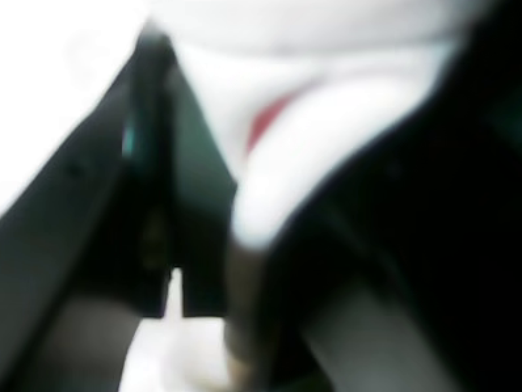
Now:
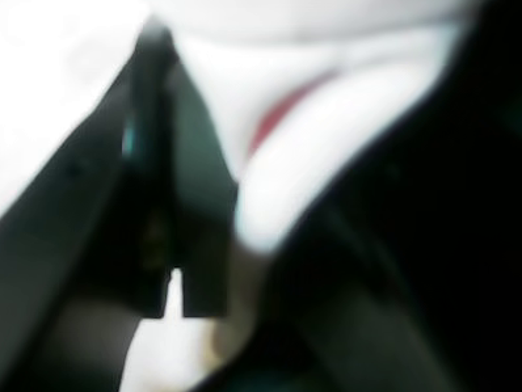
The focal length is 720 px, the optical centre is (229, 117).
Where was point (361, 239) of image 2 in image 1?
on the gripper
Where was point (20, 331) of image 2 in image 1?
on the gripper
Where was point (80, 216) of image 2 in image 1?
on the gripper
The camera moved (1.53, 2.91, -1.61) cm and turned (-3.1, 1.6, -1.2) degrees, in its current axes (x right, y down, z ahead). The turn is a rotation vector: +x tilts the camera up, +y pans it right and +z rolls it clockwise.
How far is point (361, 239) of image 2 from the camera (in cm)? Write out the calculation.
In image 1: it moves with the camera, so can't triangulate
Depth ≈ 7.6 cm
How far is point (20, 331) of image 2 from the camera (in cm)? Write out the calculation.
In image 1: it moves with the camera, so can't triangulate
Depth ≈ 6.0 cm
